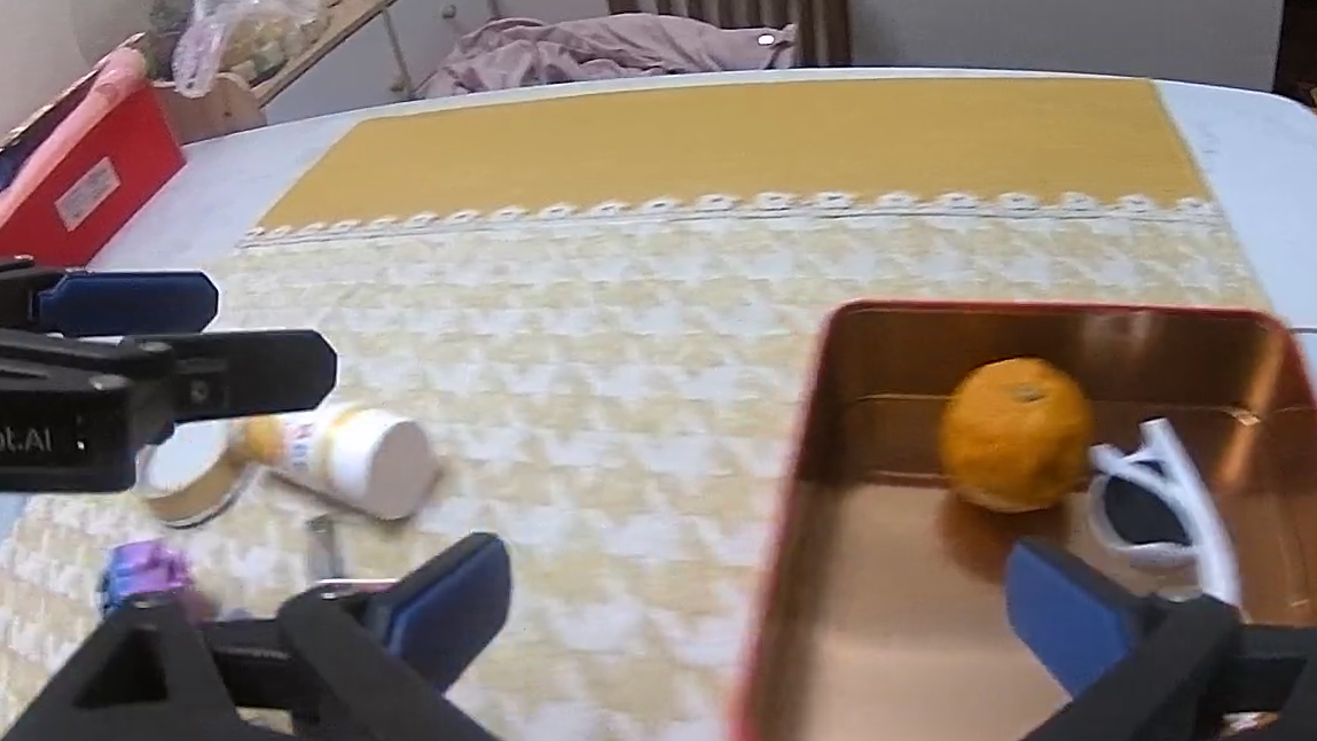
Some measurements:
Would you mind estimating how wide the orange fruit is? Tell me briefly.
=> The real-world width of the orange fruit is close to 5.2 cm.
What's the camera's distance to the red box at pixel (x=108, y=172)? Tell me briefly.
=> The red box at pixel (x=108, y=172) sits 65.4 cm from the camera.
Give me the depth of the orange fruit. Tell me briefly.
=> Relative to the camera, the orange fruit sits at a depth of 27.2 cm.
